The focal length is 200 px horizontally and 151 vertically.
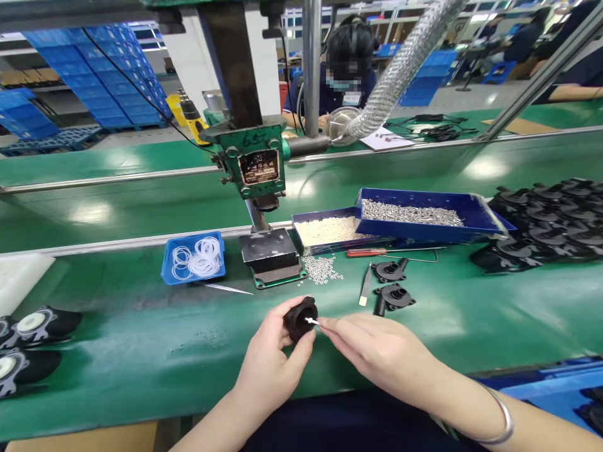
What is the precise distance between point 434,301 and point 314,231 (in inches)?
11.55

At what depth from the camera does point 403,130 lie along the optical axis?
3.255ft

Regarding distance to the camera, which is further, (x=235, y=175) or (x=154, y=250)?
(x=154, y=250)

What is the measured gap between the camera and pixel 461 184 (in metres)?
1.22

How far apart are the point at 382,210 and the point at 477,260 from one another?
0.786 feet

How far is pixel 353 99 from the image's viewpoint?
1.06m

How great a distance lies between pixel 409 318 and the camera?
36.4cm

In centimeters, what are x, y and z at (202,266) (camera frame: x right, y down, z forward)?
(-22.0, 11.8, 41.3)

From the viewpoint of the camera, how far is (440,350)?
13.22 inches

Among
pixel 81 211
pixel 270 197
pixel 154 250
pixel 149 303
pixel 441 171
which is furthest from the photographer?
pixel 441 171

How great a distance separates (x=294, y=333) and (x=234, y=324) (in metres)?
0.17

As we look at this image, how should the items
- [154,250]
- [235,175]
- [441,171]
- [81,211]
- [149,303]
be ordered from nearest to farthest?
[235,175] < [149,303] < [154,250] < [81,211] < [441,171]

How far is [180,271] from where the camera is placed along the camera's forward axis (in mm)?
406

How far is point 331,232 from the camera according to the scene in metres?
0.50

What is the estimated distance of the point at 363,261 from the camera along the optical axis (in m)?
0.46

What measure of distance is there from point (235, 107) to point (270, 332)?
0.928ft

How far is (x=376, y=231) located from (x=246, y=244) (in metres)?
0.27

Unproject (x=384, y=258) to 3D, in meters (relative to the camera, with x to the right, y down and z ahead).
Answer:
(0.185, 0.098, 0.466)

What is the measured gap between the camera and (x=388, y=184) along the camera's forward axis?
0.99m

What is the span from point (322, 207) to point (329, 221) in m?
0.50

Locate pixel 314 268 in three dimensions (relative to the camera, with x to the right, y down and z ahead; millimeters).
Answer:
(27, 123, 433)

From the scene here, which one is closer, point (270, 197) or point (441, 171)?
point (270, 197)
